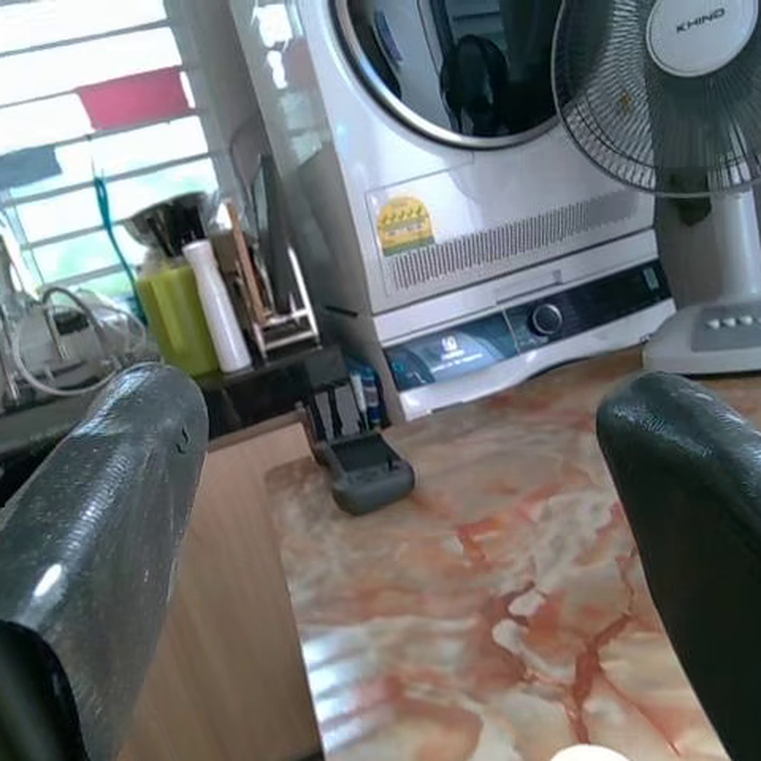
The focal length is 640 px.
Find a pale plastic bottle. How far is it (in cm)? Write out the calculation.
Position in the image: (227, 340)
Opposite edges: (196, 241), (238, 370)
Span in the image = √((238 - 196)² + (370 - 241)²) = 136 px
True span ≈ 23.2 cm
Distance = focal length · true span / span in the image = 640 · 23.2 / 136 = 109.2 cm
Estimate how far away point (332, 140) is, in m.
0.912
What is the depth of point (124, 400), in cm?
8.4
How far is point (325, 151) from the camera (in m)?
0.948
